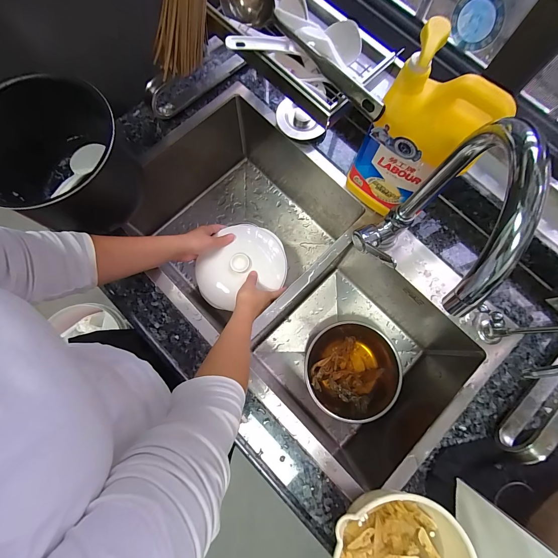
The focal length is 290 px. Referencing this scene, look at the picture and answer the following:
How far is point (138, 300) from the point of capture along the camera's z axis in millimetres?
506

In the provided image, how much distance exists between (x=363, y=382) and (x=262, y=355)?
241 mm

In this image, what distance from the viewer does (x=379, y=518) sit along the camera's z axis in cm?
41.2

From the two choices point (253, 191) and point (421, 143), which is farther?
point (253, 191)

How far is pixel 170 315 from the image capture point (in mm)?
505

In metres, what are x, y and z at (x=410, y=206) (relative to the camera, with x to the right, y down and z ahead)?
(0.194, -0.107, 0.422)

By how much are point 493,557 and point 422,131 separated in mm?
562

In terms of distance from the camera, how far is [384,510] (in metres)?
0.413

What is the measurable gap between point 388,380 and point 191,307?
45.4 cm

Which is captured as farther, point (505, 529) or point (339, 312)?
point (339, 312)

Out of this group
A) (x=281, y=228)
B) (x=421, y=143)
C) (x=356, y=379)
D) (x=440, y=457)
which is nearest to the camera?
(x=421, y=143)

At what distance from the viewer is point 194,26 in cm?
41.3

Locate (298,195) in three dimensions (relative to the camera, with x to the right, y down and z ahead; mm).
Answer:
(51, -222, 759)

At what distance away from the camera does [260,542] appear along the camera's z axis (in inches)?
51.77

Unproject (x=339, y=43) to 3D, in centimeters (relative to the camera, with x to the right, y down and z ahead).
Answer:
(9.5, -37.2, 45.3)

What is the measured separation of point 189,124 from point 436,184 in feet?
1.636

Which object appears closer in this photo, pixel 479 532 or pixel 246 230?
pixel 479 532

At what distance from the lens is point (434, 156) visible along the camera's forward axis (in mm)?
370

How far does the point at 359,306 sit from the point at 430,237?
242 millimetres

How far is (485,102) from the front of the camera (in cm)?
32.5

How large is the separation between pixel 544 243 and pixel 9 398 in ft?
2.248

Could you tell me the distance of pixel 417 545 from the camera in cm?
39.7

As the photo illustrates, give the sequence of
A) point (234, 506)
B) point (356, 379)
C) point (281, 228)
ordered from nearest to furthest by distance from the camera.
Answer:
1. point (356, 379)
2. point (281, 228)
3. point (234, 506)
